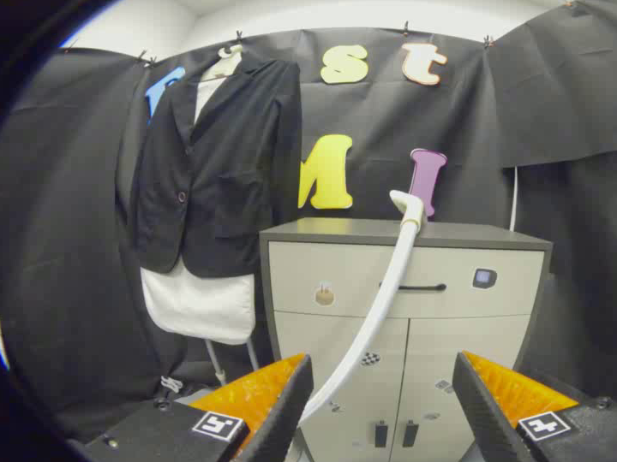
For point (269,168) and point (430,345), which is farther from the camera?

Point (269,168) is farther.

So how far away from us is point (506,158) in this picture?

Approximately 84.5 cm.

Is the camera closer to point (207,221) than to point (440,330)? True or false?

False.

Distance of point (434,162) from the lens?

Maybe 99.2 cm.

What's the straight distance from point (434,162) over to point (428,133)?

approx 14.3 cm

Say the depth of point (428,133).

Roughly 97.1 cm.

